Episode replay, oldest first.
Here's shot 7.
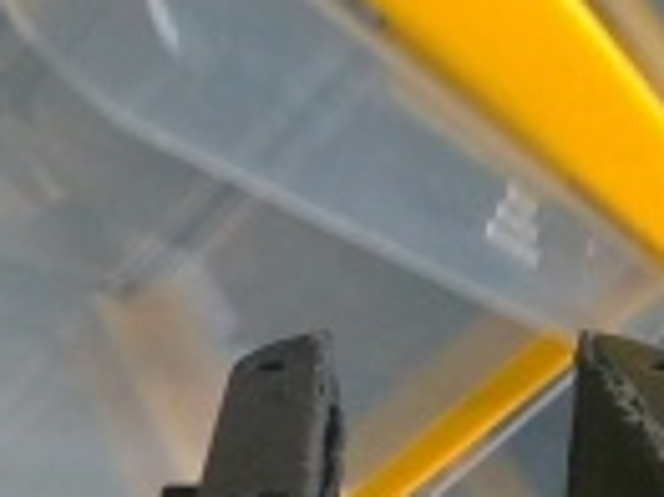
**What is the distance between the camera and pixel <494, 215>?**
12.3 cm

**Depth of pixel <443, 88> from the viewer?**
10.1 cm

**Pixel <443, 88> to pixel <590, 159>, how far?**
3.1 cm

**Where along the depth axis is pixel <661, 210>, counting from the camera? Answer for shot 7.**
14.6 cm

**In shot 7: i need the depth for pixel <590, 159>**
12.5 cm

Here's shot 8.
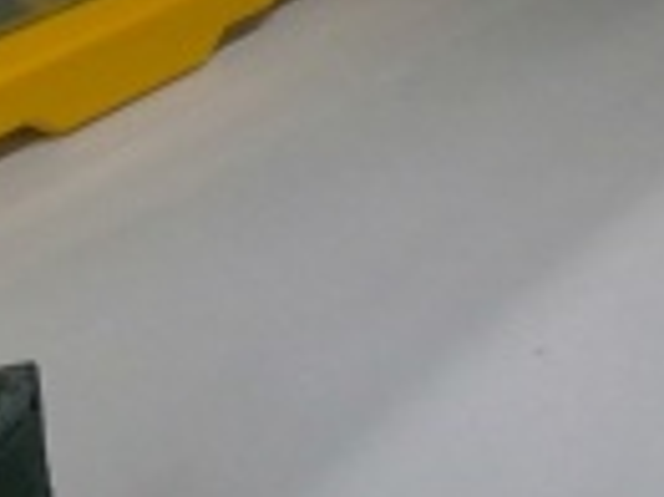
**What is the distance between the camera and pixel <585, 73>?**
32.6 cm

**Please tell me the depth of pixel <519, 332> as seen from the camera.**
25.0 cm

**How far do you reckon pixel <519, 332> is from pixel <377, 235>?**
4.4 cm

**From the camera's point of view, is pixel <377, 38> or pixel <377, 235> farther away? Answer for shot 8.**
Pixel <377, 38>

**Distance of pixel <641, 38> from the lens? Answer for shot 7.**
12.5 cm

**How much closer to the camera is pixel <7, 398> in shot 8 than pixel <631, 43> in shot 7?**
4.0 cm

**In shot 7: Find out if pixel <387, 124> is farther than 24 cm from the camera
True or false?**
False

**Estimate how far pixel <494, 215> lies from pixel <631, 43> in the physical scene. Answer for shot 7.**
2.5 cm

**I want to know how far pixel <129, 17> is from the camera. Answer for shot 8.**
29.2 cm

